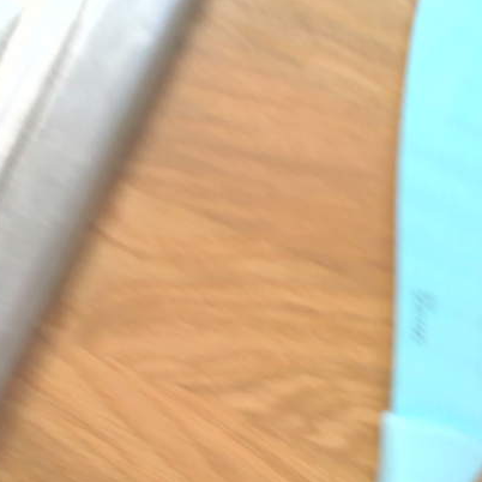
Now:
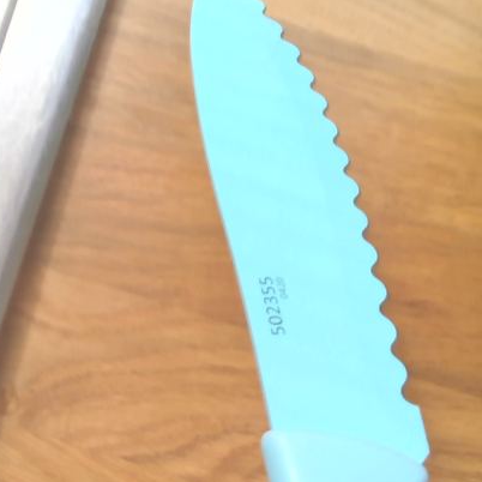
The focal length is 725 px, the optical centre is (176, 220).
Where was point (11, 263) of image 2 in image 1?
[91, 175]
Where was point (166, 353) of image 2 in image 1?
[242, 289]
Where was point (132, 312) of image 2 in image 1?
[211, 242]
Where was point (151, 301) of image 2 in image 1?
[233, 233]
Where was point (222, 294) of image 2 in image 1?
[310, 234]
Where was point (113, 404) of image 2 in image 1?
[181, 336]
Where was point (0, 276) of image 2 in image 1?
[79, 188]
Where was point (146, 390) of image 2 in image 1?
[218, 325]
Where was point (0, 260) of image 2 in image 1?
[81, 171]
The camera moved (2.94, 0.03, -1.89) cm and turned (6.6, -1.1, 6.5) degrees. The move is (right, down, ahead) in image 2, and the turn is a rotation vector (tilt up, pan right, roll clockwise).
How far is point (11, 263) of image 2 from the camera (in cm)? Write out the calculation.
Same point in image 1: (91, 175)
Lens distortion: small
With the camera's turn undone = (91, 175) rotated by (-6.6, 1.1, -6.5) degrees = (105, 268)
Shift in x = 105 − 11 = 94 px
Pixels from centre = 105 − 176 = -71 px
Depth = (focal length × move right − pixels from centre × move ahead) ÷ shift = (725 × 2.94 − (-71) × (-1.89)) ÷ 94 = (2131.5 − 134.19) ÷ 94 = 1997.31 ÷ 94 = 21.2 cm
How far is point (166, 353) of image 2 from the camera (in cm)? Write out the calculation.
Same point in image 1: (242, 289)
Lens distortion: small
With the camera's turn undone = (242, 289) rotated by (-6.6, 1.1, -6.5) degrees = (270, 366)
Shift in x = 270 − 166 = 104 px
Pixels from centre = 270 − 176 = 94 px
Depth = (focal length × move right − pixels from centre × move ahead) ÷ shift = (725 × 2.94 − 94 × (-1.89)) ÷ 104 = (2131.5 − (-177.66)) ÷ 104 = 2309.16 ÷ 104 = 22.2 cm
